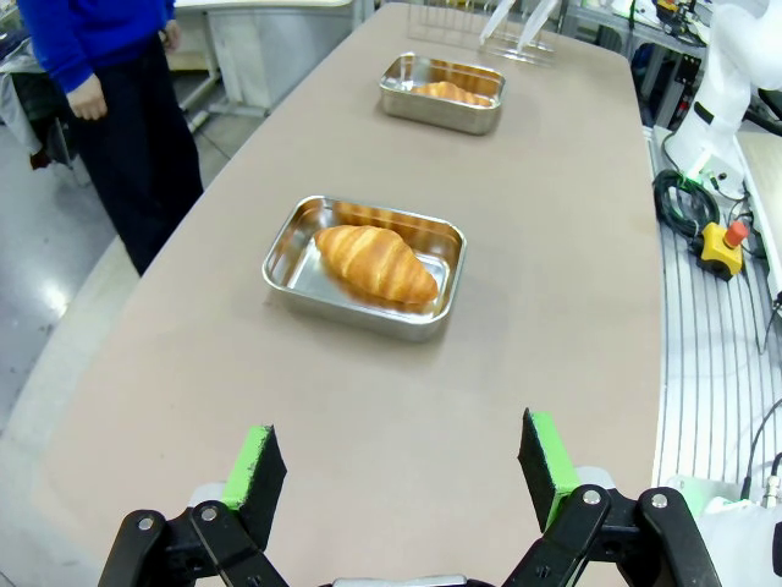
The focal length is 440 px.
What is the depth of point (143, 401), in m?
0.393
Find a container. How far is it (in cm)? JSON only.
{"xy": [297, 274], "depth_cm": 47.5}
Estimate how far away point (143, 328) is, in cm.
43.9
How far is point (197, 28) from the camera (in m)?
1.894
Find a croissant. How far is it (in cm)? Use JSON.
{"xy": [370, 257], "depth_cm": 43.6}
